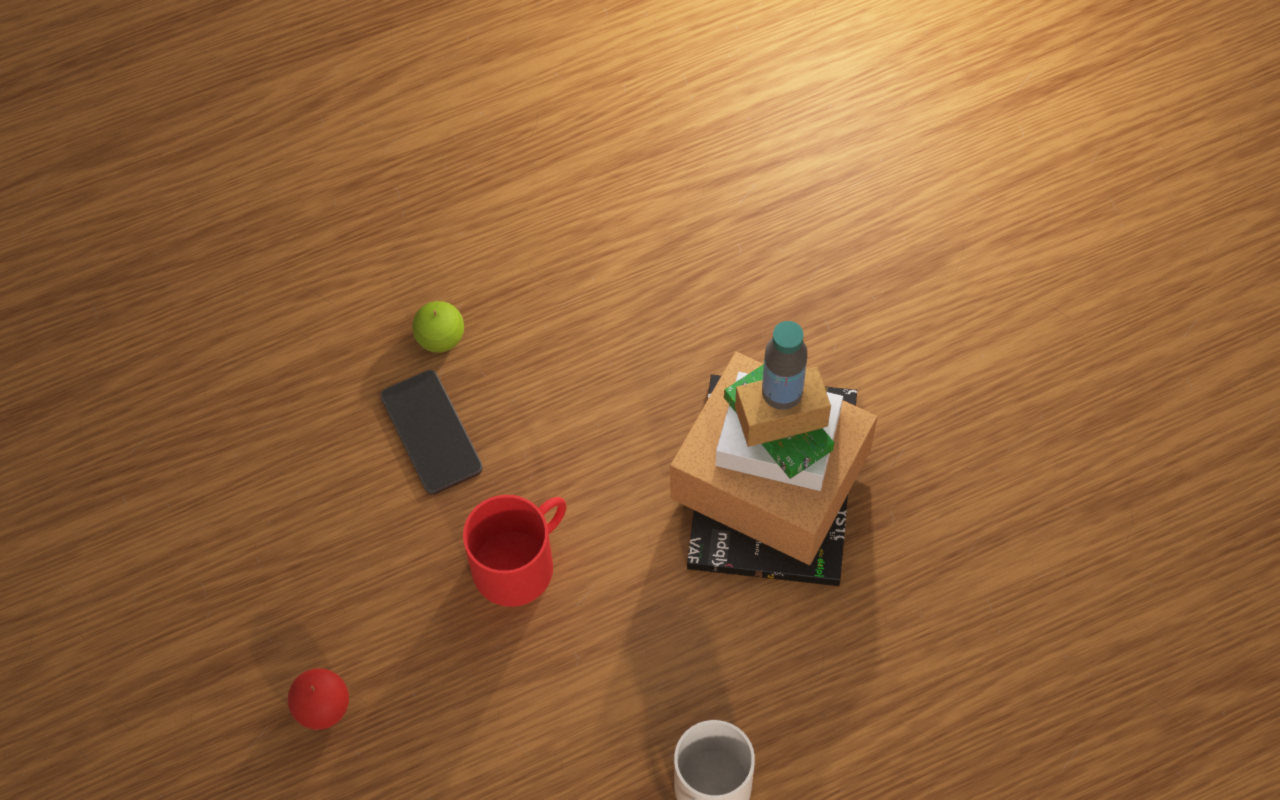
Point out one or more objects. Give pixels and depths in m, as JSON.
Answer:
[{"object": "mug", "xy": [511, 548], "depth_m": 2.245}, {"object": "phone", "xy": [431, 432], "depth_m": 2.306}]

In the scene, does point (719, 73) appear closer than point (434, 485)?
No

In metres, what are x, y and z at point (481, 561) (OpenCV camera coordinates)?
(-0.177, 0.180, 2.239)

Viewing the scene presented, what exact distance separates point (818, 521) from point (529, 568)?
0.312 metres

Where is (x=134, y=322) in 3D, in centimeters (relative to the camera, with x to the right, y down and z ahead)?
(-60.0, -9.2, 238.6)

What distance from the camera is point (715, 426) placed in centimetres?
218.9

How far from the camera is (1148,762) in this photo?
6.984ft

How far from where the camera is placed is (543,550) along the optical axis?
2.140 m

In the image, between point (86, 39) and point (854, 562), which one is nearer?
point (854, 562)

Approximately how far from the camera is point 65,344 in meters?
2.374

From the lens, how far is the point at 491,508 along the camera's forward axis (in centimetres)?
218.5

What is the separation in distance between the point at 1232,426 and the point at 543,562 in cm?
80.8

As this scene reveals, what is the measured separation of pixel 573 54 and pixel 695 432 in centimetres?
61.3

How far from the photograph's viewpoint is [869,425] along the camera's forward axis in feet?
7.174

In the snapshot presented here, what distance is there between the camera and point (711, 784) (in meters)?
2.122

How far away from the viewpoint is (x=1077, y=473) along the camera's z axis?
227.8 cm

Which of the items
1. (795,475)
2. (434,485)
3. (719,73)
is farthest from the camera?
(719,73)

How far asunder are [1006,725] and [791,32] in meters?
0.934
